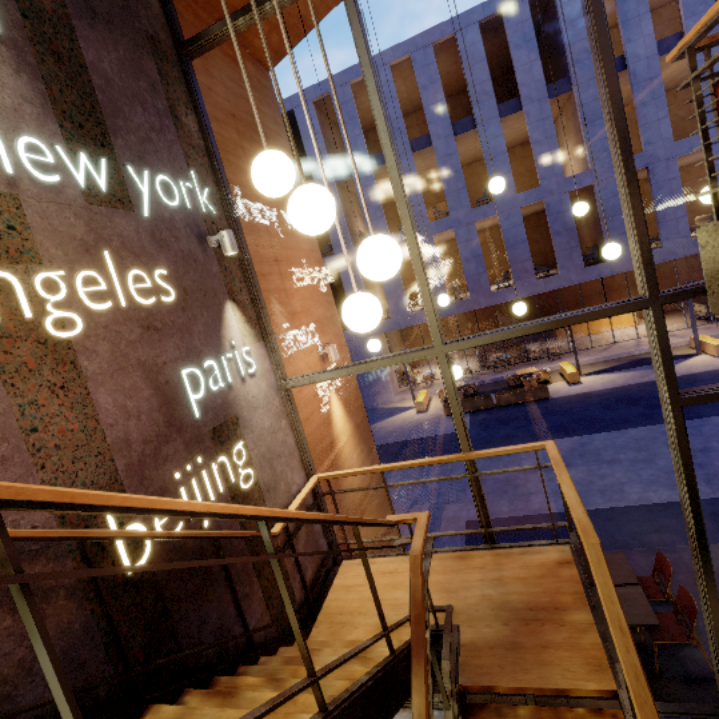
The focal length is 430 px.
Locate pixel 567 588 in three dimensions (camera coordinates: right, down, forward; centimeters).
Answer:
(192, 213, 407)

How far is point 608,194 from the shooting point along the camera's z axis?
732 inches

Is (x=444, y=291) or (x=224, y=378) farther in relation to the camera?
(x=444, y=291)

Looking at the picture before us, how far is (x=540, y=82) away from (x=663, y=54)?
4.54m

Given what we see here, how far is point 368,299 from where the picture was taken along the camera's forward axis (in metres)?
1.98

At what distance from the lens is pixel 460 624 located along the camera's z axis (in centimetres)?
397

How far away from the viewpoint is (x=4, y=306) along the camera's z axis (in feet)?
7.82

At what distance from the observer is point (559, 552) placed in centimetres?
456

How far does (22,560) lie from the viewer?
2.20 meters

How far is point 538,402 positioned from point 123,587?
652 inches

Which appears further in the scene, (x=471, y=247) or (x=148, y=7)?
(x=471, y=247)

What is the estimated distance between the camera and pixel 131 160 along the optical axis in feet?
11.9

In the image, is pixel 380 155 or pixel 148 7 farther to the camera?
pixel 380 155

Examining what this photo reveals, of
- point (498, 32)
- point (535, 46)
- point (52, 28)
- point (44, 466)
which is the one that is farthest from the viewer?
point (498, 32)

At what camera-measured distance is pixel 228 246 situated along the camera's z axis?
440 centimetres

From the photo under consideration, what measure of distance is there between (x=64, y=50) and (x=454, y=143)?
1922 centimetres

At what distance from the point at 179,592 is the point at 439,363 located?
10.4 feet

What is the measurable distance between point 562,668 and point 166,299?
4.32 meters

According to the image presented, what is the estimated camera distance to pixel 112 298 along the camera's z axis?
313cm

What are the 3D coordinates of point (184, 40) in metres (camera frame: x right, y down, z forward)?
(-2.03, -3.69, 4.81)

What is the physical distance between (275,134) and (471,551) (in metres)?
6.83

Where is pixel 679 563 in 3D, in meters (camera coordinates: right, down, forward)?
(5.03, 3.21, 7.00)

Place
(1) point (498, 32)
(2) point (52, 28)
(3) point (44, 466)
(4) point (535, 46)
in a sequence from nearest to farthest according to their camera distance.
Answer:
(3) point (44, 466) < (2) point (52, 28) < (4) point (535, 46) < (1) point (498, 32)
